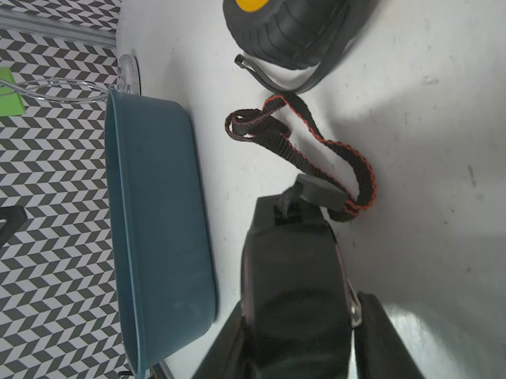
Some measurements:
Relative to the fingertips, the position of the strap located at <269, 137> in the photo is higher.
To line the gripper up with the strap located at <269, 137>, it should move 1 centimetre left and 4 centimetres up.
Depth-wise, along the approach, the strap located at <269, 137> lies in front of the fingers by 5 centimetres.
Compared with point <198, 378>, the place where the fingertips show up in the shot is higher.
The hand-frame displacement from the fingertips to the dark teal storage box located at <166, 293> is 9 centimetres left, 9 centimetres down and 7 centimetres forward.
